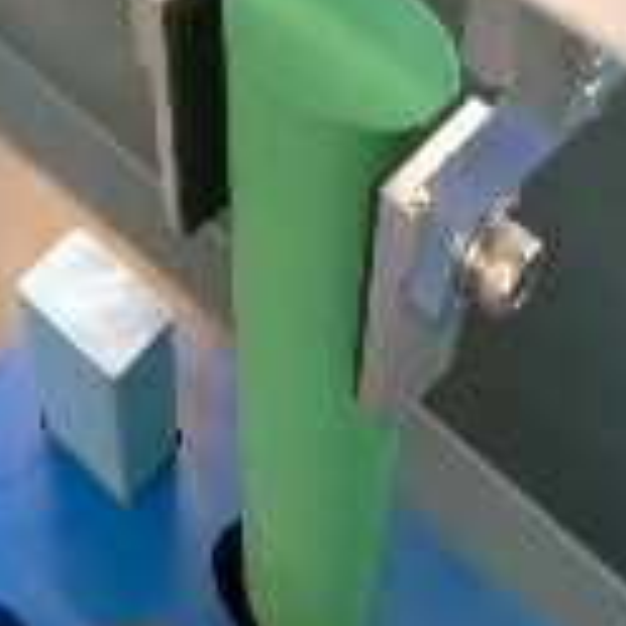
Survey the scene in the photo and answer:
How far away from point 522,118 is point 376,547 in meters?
0.107

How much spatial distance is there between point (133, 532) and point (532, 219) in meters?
0.164

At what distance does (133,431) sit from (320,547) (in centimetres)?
7.4

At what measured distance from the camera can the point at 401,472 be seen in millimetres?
328

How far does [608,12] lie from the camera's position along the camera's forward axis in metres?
0.077

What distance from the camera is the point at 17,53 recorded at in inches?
16.97

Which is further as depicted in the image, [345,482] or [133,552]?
[133,552]

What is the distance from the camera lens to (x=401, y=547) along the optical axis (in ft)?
0.832

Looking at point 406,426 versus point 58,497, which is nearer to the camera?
point 58,497

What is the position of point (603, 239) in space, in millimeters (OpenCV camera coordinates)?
(100, -18, 283)

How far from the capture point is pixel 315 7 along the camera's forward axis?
0.425 ft

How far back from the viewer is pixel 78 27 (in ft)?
1.292

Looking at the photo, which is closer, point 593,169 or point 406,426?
point 593,169

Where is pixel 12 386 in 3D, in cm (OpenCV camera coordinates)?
(-10.4, 1.9, 26.6)

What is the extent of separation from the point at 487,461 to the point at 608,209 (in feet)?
0.316

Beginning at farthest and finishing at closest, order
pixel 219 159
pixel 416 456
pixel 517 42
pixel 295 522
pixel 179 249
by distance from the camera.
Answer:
pixel 179 249
pixel 416 456
pixel 295 522
pixel 219 159
pixel 517 42

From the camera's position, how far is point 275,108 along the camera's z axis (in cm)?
12.1

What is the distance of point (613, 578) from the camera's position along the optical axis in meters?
0.315

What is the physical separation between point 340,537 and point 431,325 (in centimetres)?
6.6

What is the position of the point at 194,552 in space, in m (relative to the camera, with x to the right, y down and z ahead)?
(-0.038, 0.057, 0.243)

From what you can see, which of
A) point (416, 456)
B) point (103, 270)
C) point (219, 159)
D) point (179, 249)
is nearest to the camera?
point (219, 159)

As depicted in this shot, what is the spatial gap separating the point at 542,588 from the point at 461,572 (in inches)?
2.90

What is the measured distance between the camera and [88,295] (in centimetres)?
22.5
